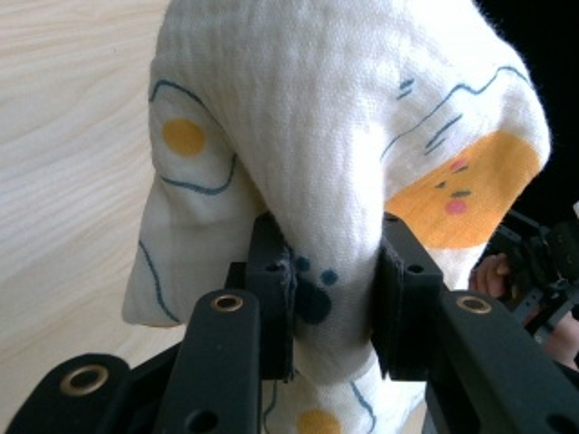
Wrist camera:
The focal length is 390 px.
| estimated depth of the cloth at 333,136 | 8.0 centimeters |
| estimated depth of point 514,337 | 6.2 centimeters |
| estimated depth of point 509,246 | 34.5 centimeters |
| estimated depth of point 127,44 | 30.9 centimeters |
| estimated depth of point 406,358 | 8.0 centimeters |
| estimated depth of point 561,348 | 34.1 centimeters |
